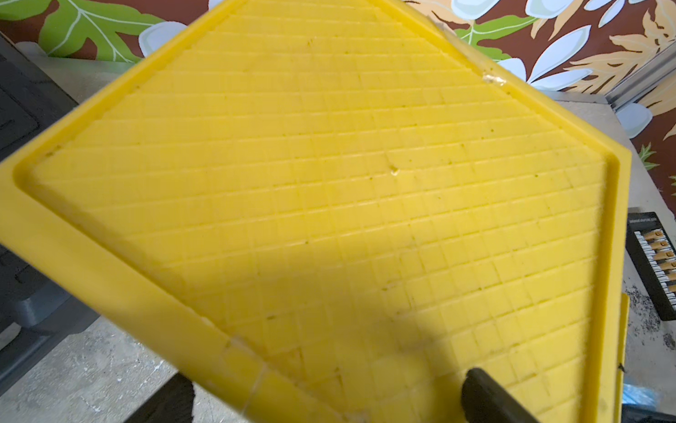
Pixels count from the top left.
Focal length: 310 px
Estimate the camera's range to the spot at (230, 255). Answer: It's about 9.3 centimeters away.
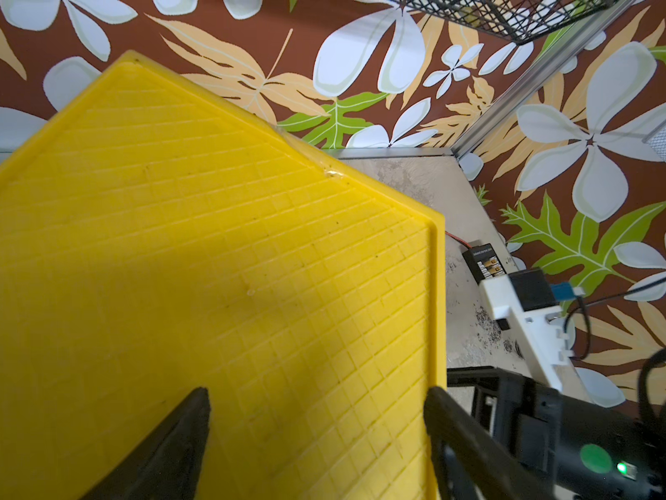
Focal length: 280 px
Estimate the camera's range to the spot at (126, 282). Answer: It's about 10.0 centimeters away.
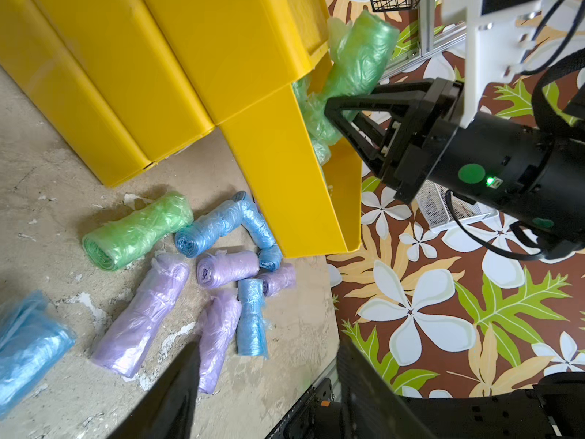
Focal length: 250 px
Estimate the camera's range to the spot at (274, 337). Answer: It's about 43.5 centimeters away.
